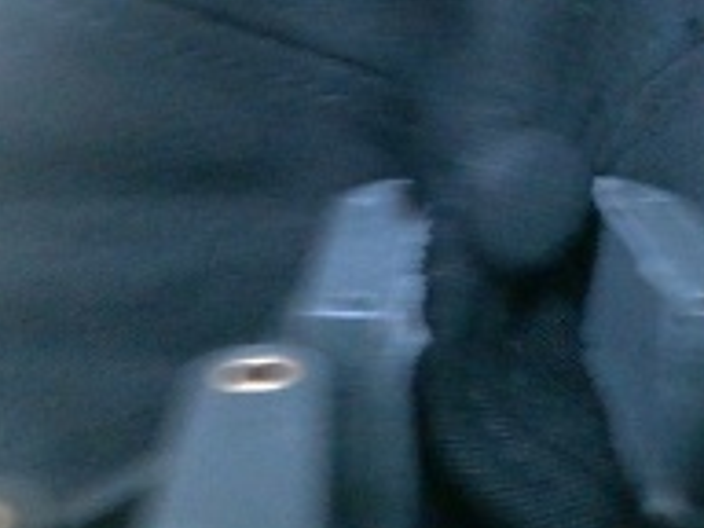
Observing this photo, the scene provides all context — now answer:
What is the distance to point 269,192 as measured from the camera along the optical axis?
124mm

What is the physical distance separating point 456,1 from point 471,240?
4.1 centimetres

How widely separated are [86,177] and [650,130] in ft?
0.286

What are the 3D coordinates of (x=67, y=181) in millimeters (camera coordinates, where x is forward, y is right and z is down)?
(119, -41, -12)

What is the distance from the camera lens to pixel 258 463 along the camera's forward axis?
0.206ft

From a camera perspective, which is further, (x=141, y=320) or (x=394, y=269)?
(x=141, y=320)

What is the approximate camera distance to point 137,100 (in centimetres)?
12.0

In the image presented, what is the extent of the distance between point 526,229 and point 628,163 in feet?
0.095

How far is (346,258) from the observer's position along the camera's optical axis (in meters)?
0.089

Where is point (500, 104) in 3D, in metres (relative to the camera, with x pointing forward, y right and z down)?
(0.119, 0.023, -0.024)

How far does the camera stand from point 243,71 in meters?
0.124

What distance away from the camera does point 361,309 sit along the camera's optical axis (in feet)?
0.259

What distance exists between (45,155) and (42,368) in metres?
0.030

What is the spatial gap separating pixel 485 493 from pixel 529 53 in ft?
0.215

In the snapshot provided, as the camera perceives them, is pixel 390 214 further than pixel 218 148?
No

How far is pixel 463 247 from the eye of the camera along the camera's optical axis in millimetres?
109

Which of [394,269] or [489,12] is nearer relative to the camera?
[394,269]

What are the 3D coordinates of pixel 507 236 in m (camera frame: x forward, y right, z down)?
(0.105, 0.021, -0.004)

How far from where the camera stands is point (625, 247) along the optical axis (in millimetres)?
88

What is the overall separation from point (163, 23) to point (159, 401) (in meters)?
0.056

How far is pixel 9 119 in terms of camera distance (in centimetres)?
11.6
